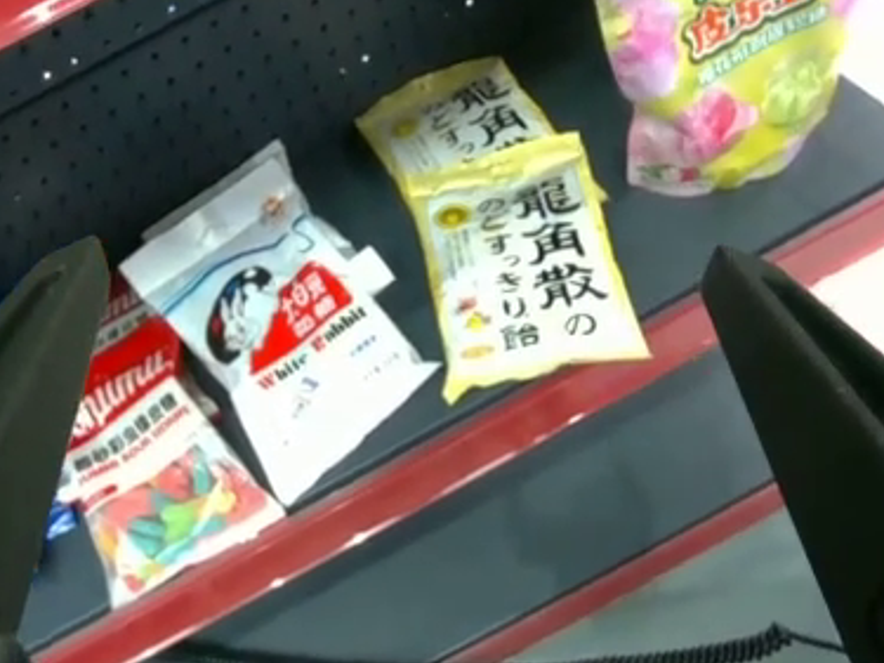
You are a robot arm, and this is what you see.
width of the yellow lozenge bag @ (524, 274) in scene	125 mm
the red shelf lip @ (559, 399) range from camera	526 mm
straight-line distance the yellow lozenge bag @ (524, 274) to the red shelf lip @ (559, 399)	87 mm
